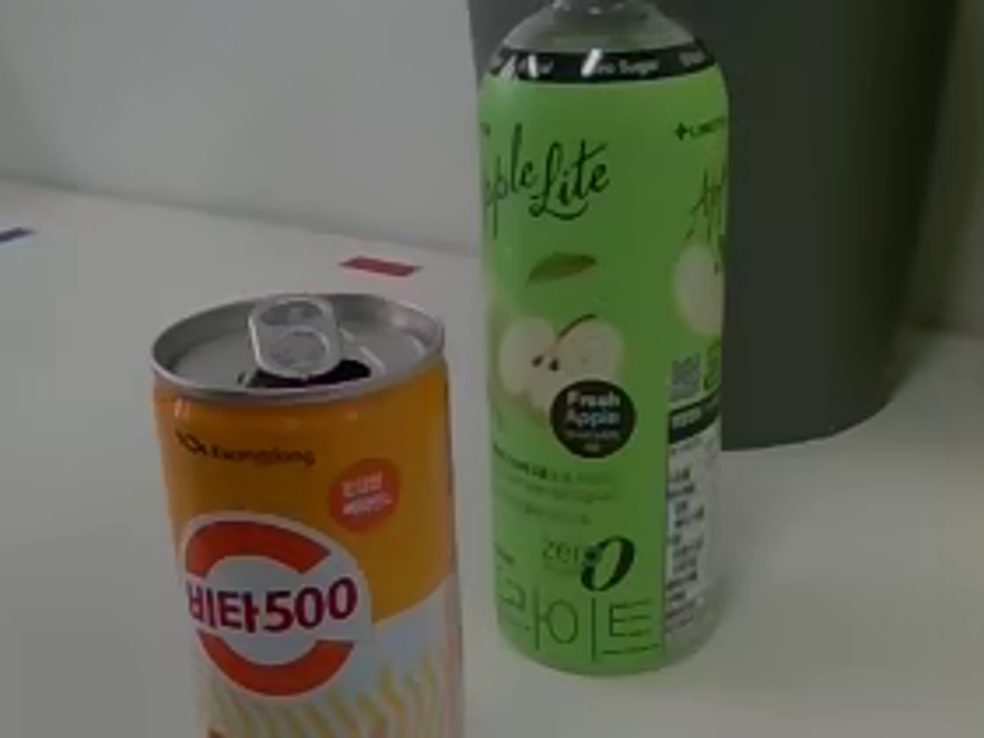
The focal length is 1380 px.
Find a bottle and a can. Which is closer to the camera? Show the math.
Bottle: at (604, 334), depth ≈ 33.6 cm
Can: at (316, 648), depth ≈ 23.8 cm
Depths: 23.8 < 33.6
Closer: can
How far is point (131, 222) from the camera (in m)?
0.845
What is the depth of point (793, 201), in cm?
47.4
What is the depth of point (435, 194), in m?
0.769
